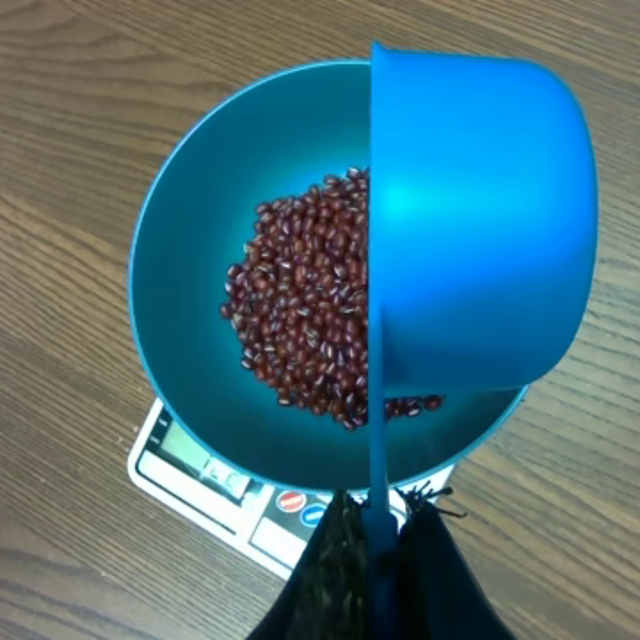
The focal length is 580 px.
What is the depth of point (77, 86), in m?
0.358
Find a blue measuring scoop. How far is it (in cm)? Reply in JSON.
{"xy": [479, 224], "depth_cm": 9.4}
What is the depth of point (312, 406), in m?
0.262
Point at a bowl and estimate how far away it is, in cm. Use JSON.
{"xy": [191, 267], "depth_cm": 25.9}
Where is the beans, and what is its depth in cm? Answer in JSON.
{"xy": [301, 304], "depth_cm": 26.9}
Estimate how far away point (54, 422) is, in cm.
33.1
